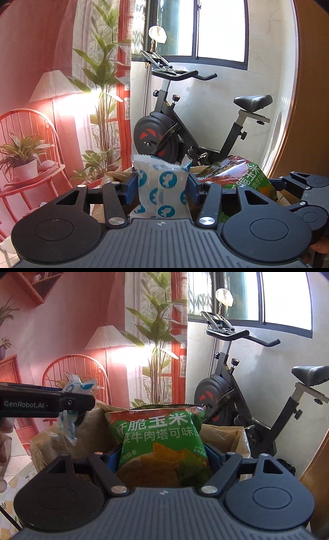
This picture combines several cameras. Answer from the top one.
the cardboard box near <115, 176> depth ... 27.2 centimeters
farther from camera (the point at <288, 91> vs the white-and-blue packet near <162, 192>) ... the point at <288, 91>
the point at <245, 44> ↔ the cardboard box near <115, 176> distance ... 130.4 centimeters
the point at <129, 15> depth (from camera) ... 69.1 centimeters
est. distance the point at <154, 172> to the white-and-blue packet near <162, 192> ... 1.7 centimeters
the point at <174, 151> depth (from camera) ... 120.0 centimeters
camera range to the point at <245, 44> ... 92.8 centimeters
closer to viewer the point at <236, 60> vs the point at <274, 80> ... the point at <274, 80>
